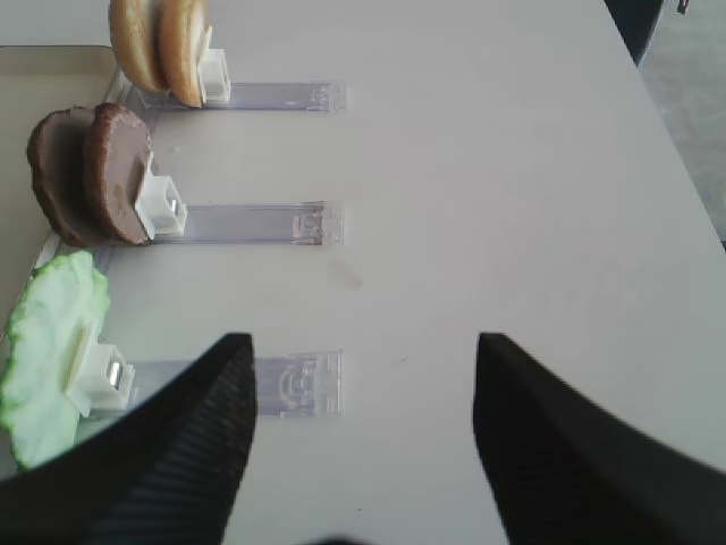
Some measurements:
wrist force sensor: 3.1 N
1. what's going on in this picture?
a robot gripper is over a pale tabletop, with toy buns, brown patties and a frilly green lettuce piece lined up on the left by clear plastic tracks.
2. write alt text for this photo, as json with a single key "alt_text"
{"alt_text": "toy burger pieces in white holders on clear plastic tracks on a pale table, with dark gripper fingers in the foreground"}
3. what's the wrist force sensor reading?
3.1 N
4. What's the depth of the lettuce at (x=51, y=353) in this frame?
The image puts the lettuce at (x=51, y=353) at a depth of 270 millimetres.
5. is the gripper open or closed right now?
it's open
6. depth of point (x=103, y=19)
From the lens, point (x=103, y=19) is about 567 millimetres away.
